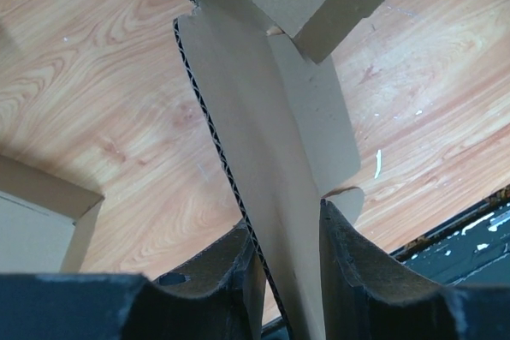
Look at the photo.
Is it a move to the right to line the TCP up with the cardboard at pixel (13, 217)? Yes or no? no
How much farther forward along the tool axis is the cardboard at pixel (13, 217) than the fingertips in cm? 9.5 cm
